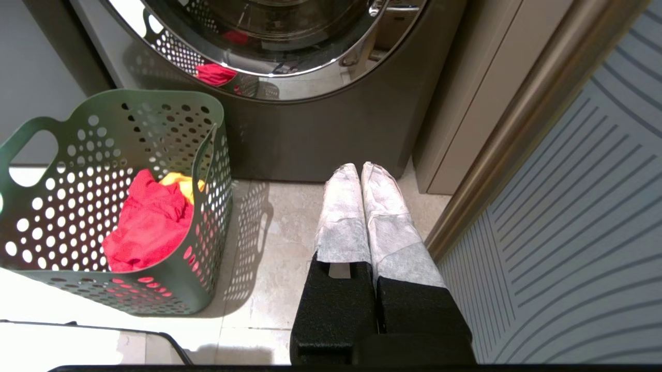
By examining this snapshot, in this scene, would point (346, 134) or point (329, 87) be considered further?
point (346, 134)

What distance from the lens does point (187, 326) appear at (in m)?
0.674

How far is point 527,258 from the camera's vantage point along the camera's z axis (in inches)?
11.63

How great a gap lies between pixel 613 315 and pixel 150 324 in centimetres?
74.9

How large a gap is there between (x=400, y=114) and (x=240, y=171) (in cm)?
42.6

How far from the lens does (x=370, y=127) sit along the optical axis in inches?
29.04

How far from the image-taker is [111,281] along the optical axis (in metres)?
0.456

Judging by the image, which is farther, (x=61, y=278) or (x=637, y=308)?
(x=61, y=278)

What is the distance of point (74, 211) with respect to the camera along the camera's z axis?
1.960 ft

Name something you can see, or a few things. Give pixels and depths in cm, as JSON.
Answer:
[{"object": "wall panel", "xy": [569, 206], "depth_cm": 25.1}]

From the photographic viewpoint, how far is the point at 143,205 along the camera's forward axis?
710 millimetres

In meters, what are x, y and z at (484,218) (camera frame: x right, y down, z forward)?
(0.170, 0.038, 0.372)

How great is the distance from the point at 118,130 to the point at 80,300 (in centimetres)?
36.8

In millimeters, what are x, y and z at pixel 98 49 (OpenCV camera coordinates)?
(-450, -257, 629)

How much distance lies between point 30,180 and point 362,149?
2.842 feet

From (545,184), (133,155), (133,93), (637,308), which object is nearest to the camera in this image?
(637,308)

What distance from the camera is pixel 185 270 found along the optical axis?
1.701 ft

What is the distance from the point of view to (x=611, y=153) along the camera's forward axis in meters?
0.218
